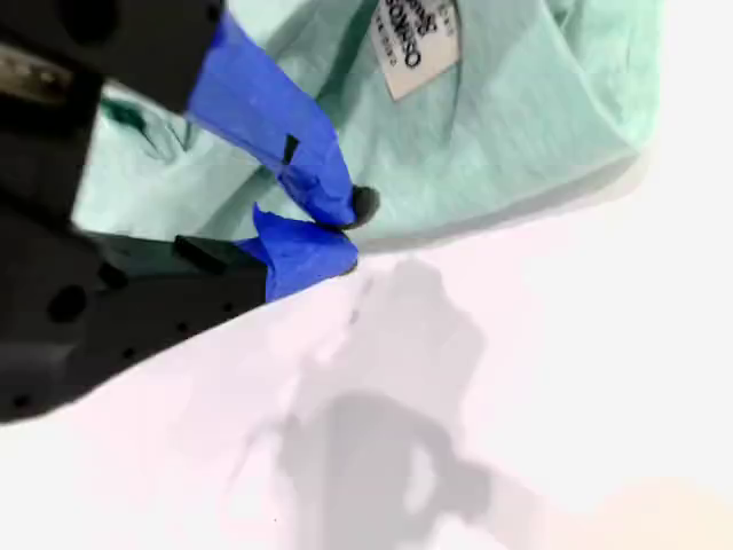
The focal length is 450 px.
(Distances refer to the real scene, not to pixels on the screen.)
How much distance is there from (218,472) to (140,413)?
52mm

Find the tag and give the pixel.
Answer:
(415,40)

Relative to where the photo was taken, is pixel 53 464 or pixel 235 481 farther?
pixel 53 464

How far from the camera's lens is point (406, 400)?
118 mm

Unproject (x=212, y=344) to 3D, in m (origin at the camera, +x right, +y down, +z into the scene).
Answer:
(-0.056, 0.022, 0.159)

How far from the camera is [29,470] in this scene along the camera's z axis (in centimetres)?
22.1

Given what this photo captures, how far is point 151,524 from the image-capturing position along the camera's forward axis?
163mm

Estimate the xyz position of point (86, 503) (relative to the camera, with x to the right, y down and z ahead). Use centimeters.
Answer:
(-12.0, 9.4, 18.9)

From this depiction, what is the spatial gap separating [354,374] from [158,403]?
9.0 cm

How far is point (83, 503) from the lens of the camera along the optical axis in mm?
190

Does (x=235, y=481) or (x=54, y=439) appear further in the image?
(x=54, y=439)

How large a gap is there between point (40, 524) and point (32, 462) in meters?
0.030

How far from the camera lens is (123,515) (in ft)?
0.570

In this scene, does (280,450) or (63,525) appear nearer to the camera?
(280,450)

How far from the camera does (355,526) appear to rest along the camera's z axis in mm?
119

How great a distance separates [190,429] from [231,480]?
1.05 inches

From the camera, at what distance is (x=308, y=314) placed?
0.459 feet

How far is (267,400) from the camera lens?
0.142 m
